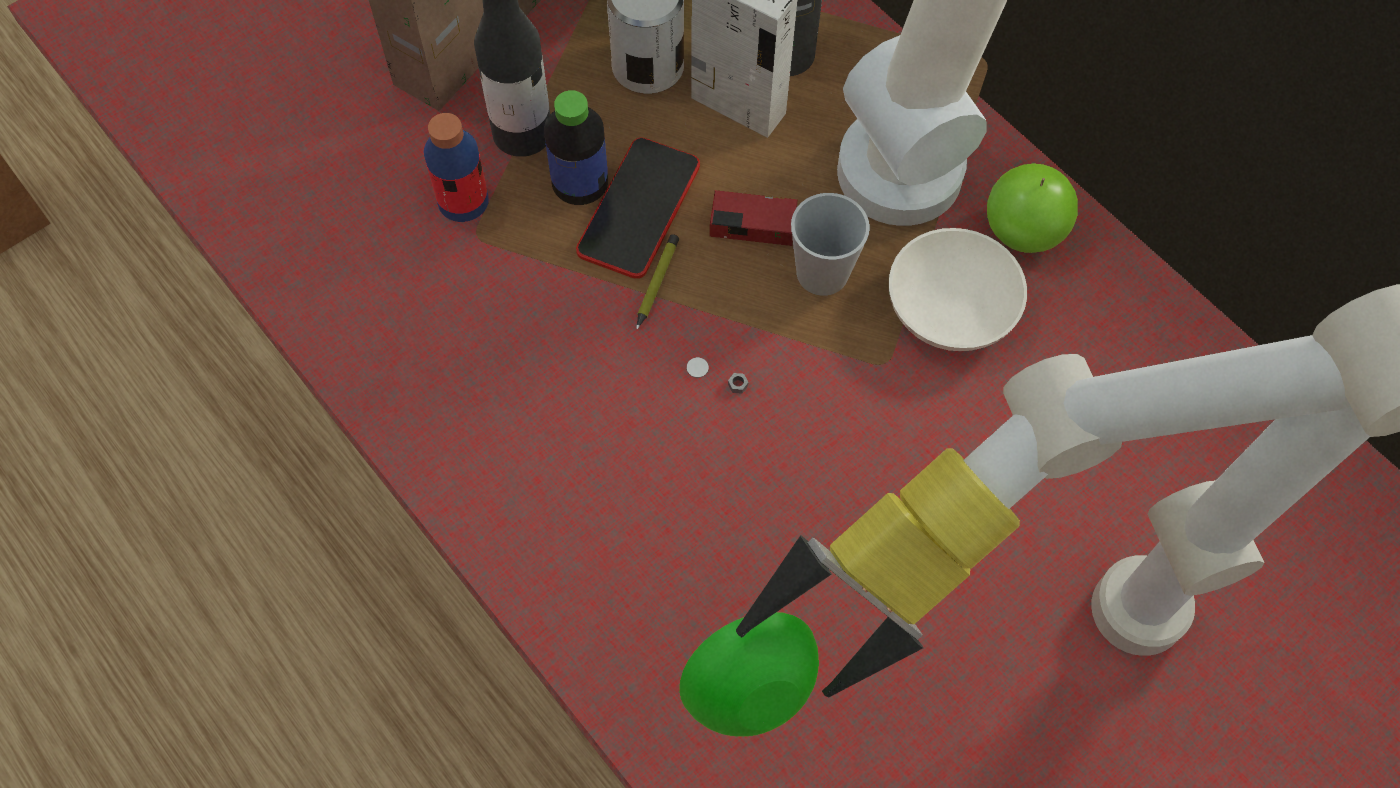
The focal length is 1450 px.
In this image, is the bottle at (455, 169) over 3 m away from the camera? Reply YES or NO.
=> NO
In this image, is the pen at (657, 279) over 1.7 m away from the camera? Reply YES or NO.
=> NO
In this image, is the can at (646, 43) over 0.56 m away from the camera? Reply YES or NO.
=> YES
In this image, is the point at (1019, 282) over 0.7 m away from the camera? Reply YES or NO.
=> YES
In this image, is the point at (487, 638) over 5.4 m away from the camera? Reply YES or NO.
=> NO
In this image, is the bowl at (957, 289) over 1 m away from the camera? Reply YES or NO.
=> YES
